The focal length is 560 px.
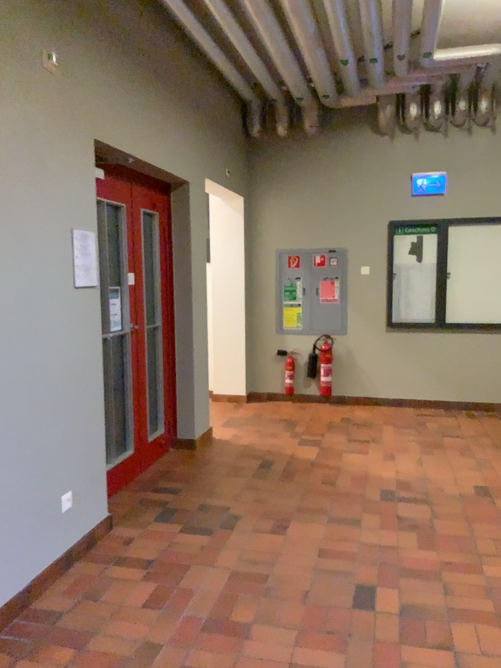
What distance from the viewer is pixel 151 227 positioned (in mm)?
4312

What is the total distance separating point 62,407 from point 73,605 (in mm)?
894

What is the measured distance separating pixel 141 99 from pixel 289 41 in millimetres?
1315

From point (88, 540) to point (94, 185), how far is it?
1973mm

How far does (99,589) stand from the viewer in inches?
101

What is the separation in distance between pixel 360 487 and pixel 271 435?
1332 mm

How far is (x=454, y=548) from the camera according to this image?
115 inches

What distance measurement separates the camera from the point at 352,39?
421cm

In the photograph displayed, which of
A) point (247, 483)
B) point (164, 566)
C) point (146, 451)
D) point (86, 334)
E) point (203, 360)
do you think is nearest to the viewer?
point (164, 566)

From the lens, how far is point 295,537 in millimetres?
3059

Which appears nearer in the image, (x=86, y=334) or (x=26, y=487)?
(x=26, y=487)

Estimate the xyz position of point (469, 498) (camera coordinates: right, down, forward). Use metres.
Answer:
(1.39, 1.08, 3.52)

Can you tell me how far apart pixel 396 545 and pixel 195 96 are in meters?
3.66

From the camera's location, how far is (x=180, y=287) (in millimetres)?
4523

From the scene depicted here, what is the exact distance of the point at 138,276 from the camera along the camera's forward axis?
4133 mm

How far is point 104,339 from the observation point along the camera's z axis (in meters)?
3.70

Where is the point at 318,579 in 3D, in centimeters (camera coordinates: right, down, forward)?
(33, 119, 264)

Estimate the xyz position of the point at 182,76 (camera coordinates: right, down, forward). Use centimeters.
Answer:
(-51, -193, 430)

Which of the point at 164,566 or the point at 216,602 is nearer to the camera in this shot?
the point at 216,602

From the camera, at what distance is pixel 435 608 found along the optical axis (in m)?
2.42

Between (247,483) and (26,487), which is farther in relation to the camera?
(247,483)

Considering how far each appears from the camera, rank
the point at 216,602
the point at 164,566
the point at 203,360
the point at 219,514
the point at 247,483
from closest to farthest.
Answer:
the point at 216,602 < the point at 164,566 < the point at 219,514 < the point at 247,483 < the point at 203,360

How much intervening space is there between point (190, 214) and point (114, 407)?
1.65 m
